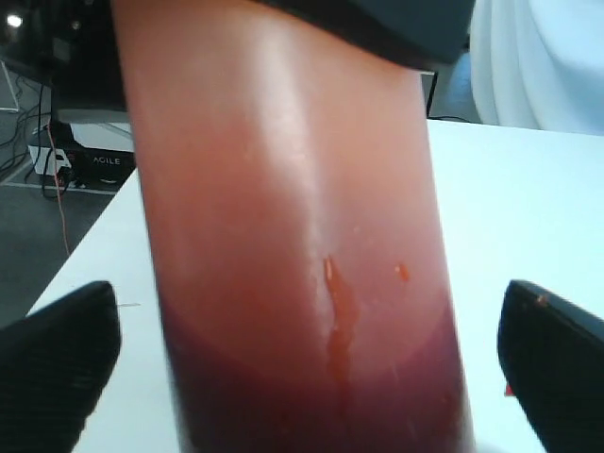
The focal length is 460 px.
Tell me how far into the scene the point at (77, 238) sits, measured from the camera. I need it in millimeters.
1644 mm
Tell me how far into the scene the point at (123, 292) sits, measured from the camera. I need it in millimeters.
373 mm
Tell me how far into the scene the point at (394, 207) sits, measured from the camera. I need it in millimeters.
87 mm
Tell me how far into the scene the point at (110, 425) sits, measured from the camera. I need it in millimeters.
92 mm
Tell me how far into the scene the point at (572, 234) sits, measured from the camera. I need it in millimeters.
489 mm
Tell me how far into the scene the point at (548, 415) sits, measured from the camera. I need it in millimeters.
80 mm
